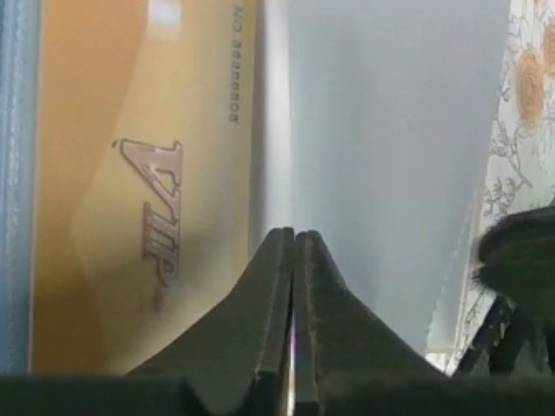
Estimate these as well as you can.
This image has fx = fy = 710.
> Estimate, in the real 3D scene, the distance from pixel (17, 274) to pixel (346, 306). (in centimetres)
Straight line: 5.2 centimetres.
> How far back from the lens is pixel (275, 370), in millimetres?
Looks like 80 millimetres.
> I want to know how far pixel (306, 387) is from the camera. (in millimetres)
About 72 millimetres.
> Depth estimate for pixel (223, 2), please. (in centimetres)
The depth is 14.7 centimetres.
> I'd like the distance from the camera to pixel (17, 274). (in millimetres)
Depth: 114 millimetres.
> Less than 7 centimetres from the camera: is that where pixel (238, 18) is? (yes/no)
No
